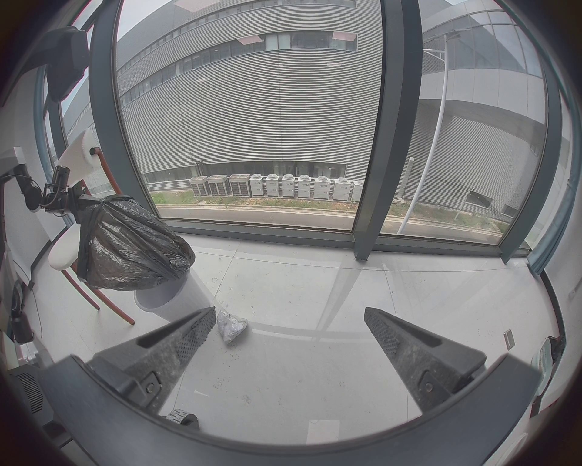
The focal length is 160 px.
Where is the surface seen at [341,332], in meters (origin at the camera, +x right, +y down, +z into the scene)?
(0.194, 0.375, 0.521)

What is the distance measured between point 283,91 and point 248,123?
0.654 feet

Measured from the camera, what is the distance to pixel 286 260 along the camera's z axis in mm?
800

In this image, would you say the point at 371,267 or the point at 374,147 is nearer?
the point at 374,147

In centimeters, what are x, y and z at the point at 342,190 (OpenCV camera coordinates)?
(25.2, -21.0, 72.6)

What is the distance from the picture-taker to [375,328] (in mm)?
83

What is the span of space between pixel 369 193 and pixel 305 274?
47.1 cm

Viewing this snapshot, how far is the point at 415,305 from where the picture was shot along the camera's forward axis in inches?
22.17

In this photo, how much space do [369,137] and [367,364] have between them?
0.88 metres

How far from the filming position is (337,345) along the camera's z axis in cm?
48.8

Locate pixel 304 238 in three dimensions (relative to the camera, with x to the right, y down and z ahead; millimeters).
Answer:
(80, 25, 845)

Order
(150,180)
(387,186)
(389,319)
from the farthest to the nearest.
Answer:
(150,180) > (387,186) > (389,319)

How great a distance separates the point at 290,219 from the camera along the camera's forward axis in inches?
34.73

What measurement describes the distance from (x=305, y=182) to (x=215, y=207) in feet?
1.83

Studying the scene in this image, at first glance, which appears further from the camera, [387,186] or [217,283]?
[217,283]

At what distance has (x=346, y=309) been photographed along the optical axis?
59.1cm

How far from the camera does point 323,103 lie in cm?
50.3

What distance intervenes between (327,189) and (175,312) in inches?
30.98

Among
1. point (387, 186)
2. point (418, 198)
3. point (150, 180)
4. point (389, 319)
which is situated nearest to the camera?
point (389, 319)

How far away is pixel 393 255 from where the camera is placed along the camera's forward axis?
0.80 m

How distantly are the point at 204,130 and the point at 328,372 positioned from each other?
111.9 cm

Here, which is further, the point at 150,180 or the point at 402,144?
the point at 150,180

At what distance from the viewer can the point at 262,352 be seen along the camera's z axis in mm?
477
